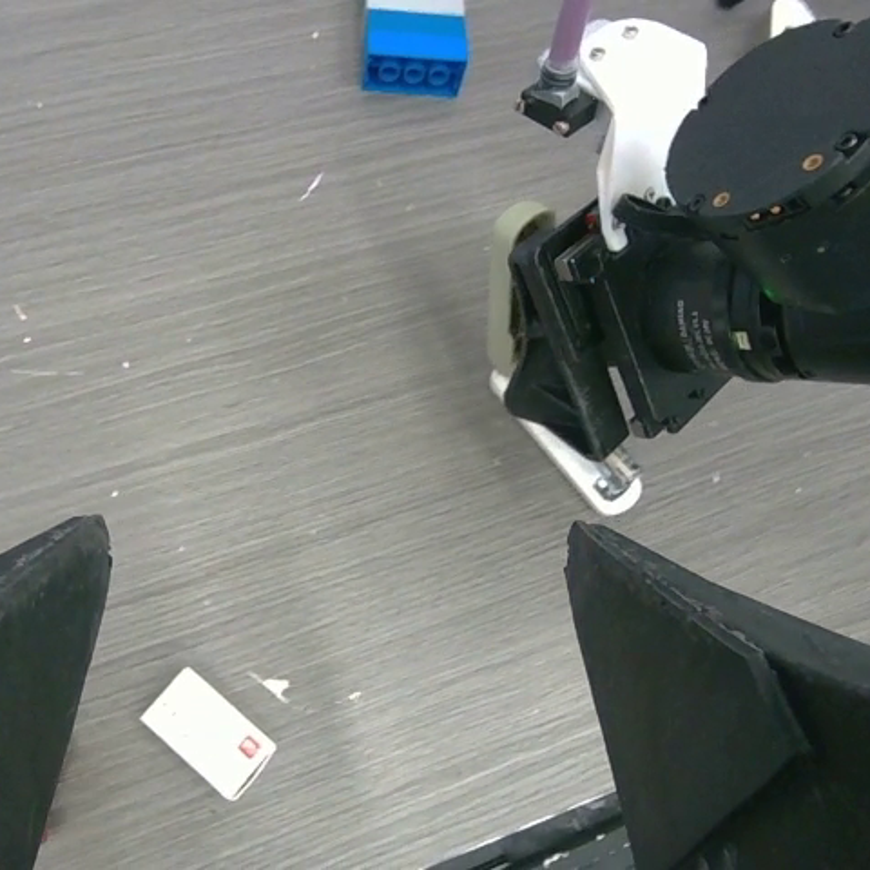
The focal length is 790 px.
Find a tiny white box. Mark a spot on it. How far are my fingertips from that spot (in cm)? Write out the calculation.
Where the fingertips would meet: pixel (333, 533), depth ≈ 14.9 cm
Tiny white box: pixel (198, 724), depth ≈ 35.4 cm
Ahead = object depth - fingertip depth = 35.4 - 14.9 = 20.5 cm
Right of the fingertips ≈ -6.6 cm
Down from the fingertips ≈ 11.2 cm
Straight-line distance = √(ahead² + right² + down²) = √(20.5² + (-6.6)² + 11.2²) = 24.3 cm
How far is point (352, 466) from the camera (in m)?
0.421
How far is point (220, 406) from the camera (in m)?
0.424
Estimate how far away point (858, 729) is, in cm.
6.5
